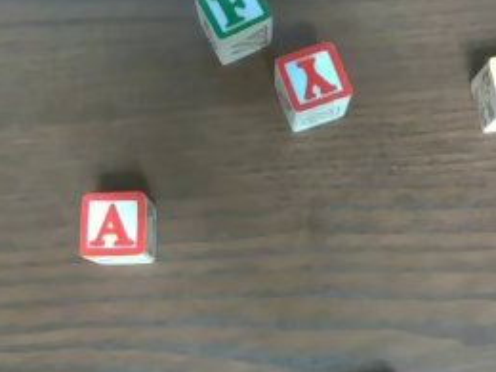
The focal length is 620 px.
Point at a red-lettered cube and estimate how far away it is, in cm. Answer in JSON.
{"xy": [119, 235], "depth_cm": 28.4}
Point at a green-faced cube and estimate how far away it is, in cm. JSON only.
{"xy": [233, 6], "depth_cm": 30.7}
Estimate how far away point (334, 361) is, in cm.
30.5
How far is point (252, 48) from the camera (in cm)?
32.9
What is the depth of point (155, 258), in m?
0.31
